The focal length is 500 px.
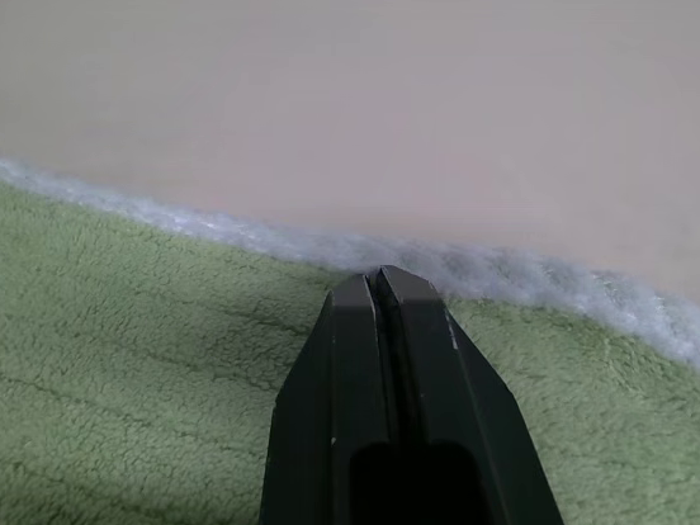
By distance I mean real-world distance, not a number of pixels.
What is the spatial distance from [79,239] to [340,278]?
0.061 meters

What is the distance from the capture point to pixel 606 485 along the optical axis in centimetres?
7.9

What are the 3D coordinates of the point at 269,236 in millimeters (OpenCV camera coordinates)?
(-18, -6, 110)

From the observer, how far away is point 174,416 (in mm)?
85

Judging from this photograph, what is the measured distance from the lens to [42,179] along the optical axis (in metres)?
0.120

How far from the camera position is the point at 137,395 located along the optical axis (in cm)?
8.8

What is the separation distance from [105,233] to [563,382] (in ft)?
0.323

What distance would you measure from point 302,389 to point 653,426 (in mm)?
58

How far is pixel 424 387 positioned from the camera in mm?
62

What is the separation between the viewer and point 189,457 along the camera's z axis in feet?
0.268

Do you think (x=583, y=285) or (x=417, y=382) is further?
(x=583, y=285)

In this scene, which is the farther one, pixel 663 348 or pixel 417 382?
pixel 663 348

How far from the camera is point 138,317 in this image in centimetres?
9.7

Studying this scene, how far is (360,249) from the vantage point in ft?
0.362

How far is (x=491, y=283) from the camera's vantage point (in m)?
0.099

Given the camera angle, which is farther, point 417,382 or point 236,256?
point 236,256

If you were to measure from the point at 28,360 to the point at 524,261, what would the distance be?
10.0 cm

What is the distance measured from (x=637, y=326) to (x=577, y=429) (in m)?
0.022

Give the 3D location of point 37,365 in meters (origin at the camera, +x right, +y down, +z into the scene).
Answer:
(-0.060, 0.020, 0.093)

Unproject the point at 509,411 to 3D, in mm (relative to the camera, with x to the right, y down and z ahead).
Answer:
(20, 19, 65)

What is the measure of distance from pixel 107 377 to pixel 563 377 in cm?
8.3
